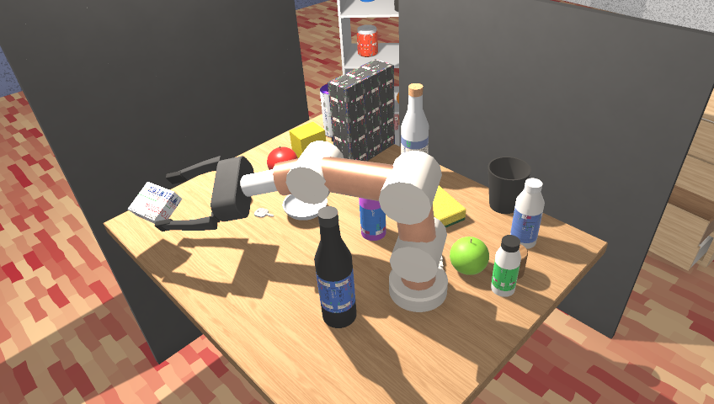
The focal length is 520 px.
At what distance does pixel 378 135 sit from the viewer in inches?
49.95

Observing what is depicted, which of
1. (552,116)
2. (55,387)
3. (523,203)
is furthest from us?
(55,387)

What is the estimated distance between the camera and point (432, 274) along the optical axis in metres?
0.838

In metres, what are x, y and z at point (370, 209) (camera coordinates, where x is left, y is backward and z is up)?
(-0.027, -0.998, -0.015)

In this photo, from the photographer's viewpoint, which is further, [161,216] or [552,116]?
[552,116]

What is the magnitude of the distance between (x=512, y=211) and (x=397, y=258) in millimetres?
368

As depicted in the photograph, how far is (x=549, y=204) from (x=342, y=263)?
901 mm

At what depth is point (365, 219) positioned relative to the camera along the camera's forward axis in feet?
3.340

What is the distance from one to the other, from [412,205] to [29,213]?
2078mm

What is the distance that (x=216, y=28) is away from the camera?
1.247 metres

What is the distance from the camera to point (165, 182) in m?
1.323

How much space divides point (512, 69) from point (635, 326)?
0.886 meters

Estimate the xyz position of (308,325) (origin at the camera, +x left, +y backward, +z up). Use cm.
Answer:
(8.3, -88.9, -21.2)

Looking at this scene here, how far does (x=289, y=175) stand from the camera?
88.7 cm

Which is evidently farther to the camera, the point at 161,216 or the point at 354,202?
the point at 354,202

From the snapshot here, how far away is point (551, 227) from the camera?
3.445 ft

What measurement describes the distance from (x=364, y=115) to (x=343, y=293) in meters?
0.506

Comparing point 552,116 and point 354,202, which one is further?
point 552,116

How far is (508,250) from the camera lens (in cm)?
85.4

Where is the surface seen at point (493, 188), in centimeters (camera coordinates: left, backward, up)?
(-28.1, -106.0, 2.9)

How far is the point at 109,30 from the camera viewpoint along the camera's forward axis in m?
1.077

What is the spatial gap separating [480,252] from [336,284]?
27.8 cm

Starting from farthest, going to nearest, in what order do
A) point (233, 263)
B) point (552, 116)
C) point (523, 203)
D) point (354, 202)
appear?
point (552, 116), point (354, 202), point (233, 263), point (523, 203)
